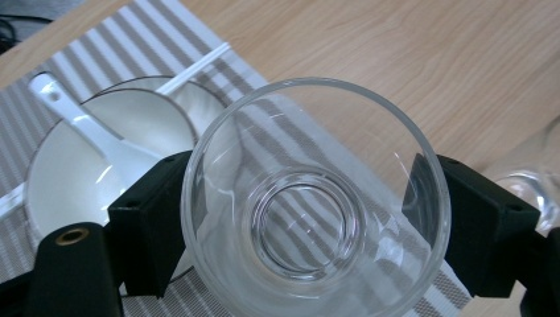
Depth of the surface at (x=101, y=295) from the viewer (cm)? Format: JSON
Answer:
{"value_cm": 4.9}
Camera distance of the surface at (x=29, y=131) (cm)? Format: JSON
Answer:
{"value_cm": 29.5}
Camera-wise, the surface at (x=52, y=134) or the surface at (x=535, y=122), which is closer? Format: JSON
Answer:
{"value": "surface at (x=52, y=134)"}
